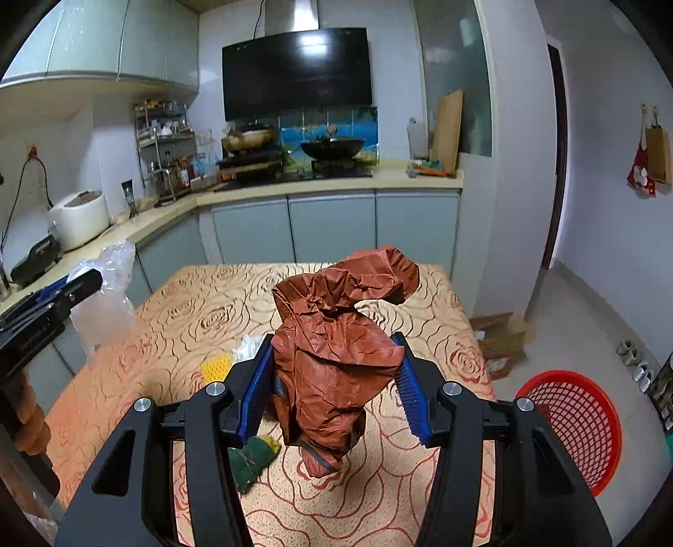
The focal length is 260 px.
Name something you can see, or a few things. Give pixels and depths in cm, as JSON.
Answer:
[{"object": "crumpled brown bag", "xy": [336, 349], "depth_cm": 9.5}]

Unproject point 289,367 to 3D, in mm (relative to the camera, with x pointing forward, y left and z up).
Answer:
(98, 18, -36)

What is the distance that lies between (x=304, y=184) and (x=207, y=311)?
2.388 ft

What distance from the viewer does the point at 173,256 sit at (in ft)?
2.879

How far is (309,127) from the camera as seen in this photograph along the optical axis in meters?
1.356

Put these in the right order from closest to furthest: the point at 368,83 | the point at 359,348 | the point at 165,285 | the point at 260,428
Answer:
the point at 359,348 < the point at 260,428 < the point at 165,285 < the point at 368,83

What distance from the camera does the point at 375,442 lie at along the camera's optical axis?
220mm

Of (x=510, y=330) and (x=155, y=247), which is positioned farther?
(x=510, y=330)

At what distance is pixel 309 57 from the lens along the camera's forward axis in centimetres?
104.3

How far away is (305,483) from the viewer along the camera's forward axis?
18.3 centimetres

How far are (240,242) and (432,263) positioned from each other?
0.895m

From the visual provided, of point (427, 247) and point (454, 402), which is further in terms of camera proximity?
point (427, 247)

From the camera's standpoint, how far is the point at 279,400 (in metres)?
0.093

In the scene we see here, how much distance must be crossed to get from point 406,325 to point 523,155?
78.5 centimetres

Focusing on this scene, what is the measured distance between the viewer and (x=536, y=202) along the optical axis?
722mm

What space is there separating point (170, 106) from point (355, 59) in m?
1.080

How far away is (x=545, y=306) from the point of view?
4.388 feet

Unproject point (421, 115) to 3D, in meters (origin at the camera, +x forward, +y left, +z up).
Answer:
(1.289, -0.527, 0.976)
